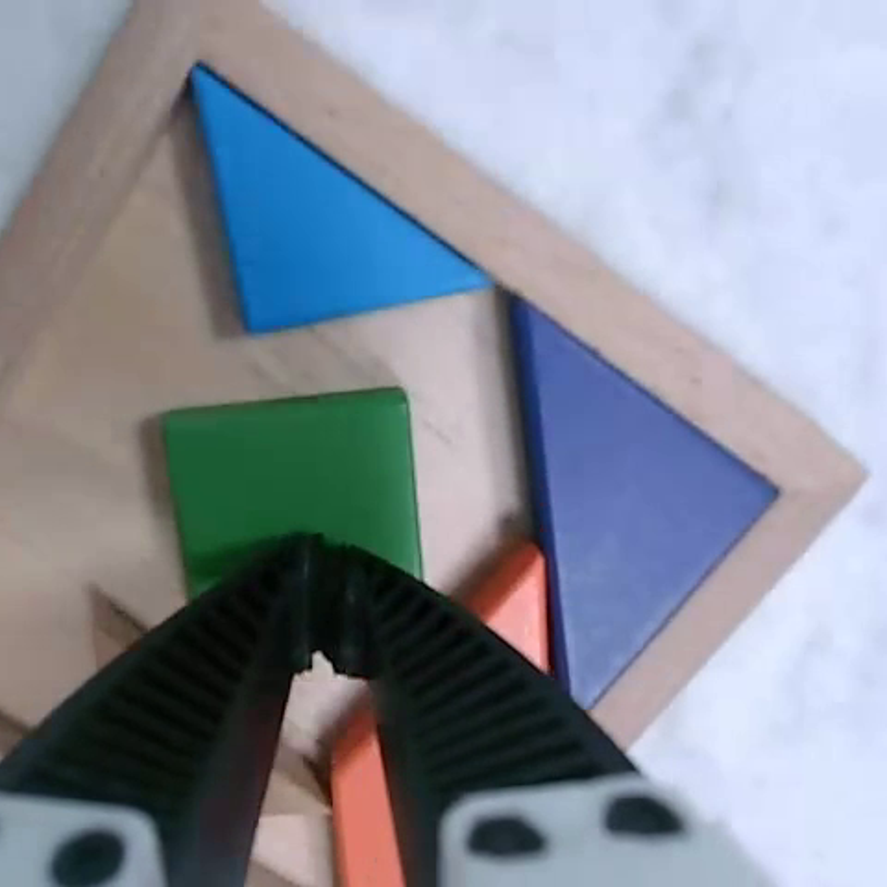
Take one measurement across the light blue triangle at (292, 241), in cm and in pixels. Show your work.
Physical span ≈ 2.3 cm
Edges: (240, 311), (346, 171)
Span in the image = √((346 − 240)² + (311 − 171)²) = 176 px
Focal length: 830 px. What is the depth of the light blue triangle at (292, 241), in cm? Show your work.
Distance = focal length × physical span / span in the image = 830 × 2.3 / 176 = 10.8 cm
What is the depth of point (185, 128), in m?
0.11
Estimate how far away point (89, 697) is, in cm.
9.1
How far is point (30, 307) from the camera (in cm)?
11.7
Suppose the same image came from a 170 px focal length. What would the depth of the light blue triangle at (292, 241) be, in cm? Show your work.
Distance = focal length × physical span / span in the image = 170 × 2.3 / 176 = 2.2 cm
